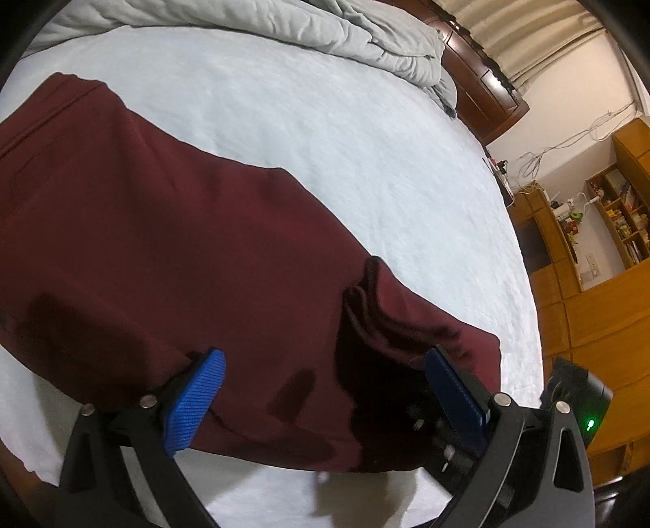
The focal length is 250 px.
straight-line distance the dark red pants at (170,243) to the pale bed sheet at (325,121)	30.0 cm
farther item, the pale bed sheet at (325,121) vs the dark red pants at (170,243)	The pale bed sheet
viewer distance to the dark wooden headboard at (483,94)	118.0 cm
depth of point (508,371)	37.4 cm
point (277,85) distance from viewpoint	28.9 cm
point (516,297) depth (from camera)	56.2 cm
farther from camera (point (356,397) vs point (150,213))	Point (356,397)
